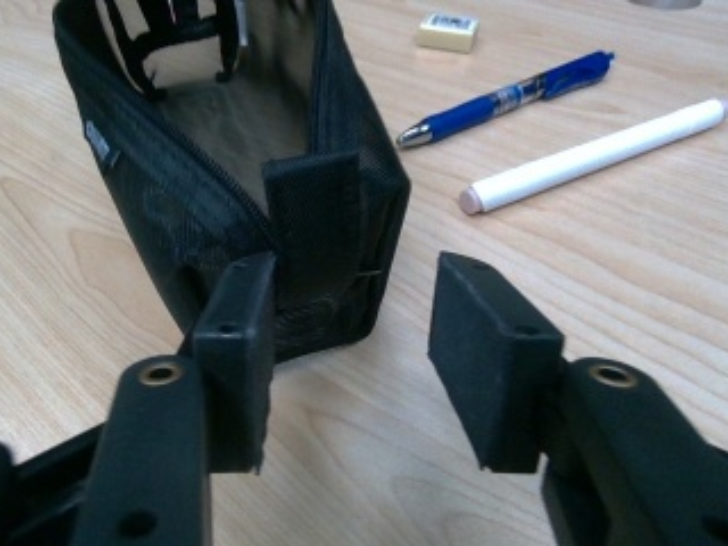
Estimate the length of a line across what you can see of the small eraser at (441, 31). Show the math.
Physical size ≈ 3.2 cm
Edge pixels: (420, 29), (474, 35)
Apparent size = sqrt((474 - 420)^2 + (35 - 29)^2) = 54 px
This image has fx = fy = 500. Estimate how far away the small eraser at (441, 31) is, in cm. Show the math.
Depth = focal length * physical size / apparent size = 500 * 3.2 / 54 = 29.6 cm
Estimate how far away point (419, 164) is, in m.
0.226
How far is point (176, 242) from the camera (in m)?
0.106
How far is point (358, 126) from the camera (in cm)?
11.8
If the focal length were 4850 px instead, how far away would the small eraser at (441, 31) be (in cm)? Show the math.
Depth = focal length * physical size / apparent size = 4850 * 3.2 / 54 = 287.4 cm
